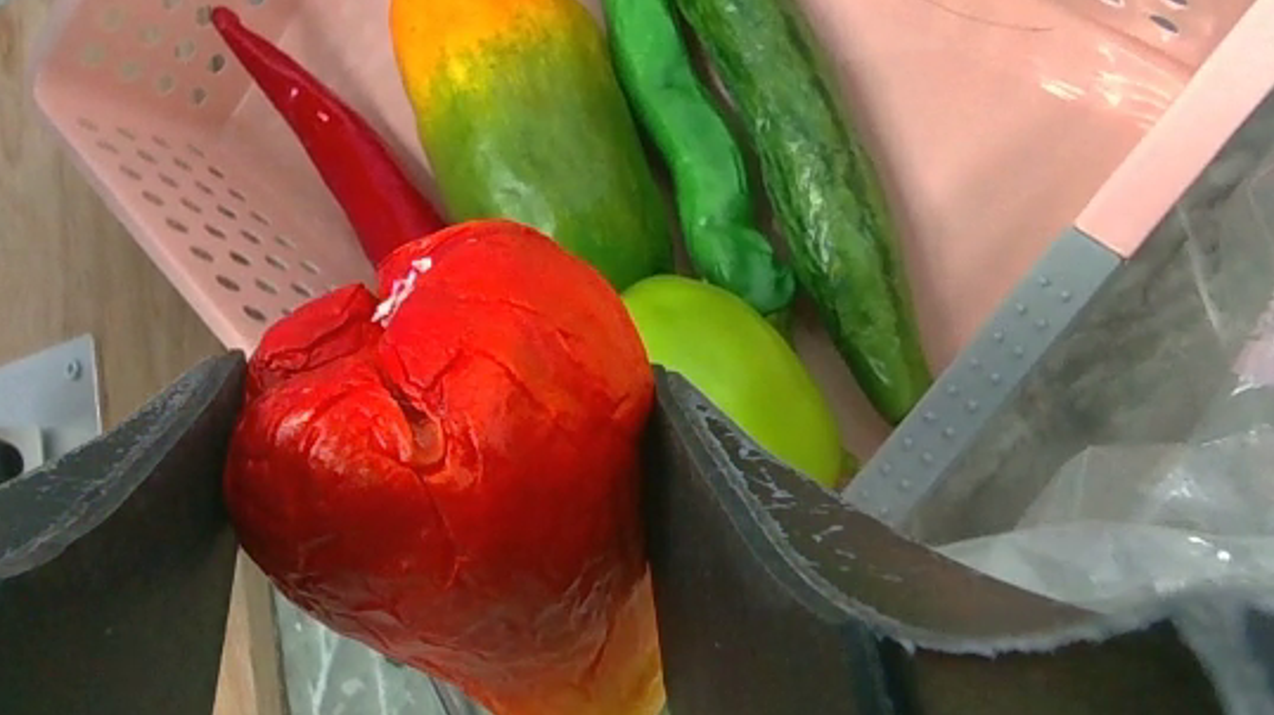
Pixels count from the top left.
Prompt: Depth of the red chili seen at 387,207 from the viewer, in inches?
Response: 13.2 inches

Prompt: What distance separates the red-orange fake fruit from the camera, in inches?
Response: 4.6 inches

Prompt: How far should the jaws open to grab the red-orange fake fruit, in inches?
Response: 1.9 inches

Prompt: How distant is the red chili seen at 387,207 from the red-orange fake fruit seen at 448,396, in inches?
Response: 8.8 inches

